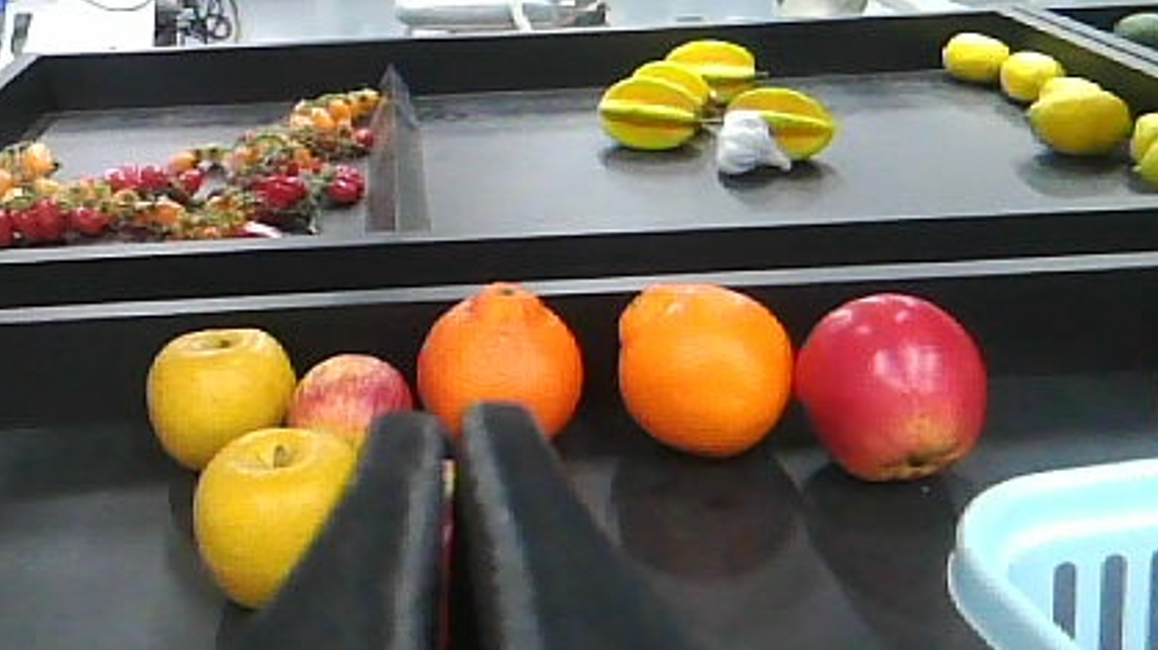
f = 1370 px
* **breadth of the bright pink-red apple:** 93 mm.
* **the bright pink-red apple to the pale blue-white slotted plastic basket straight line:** 262 mm.
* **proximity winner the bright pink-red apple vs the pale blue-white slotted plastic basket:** The pale blue-white slotted plastic basket.
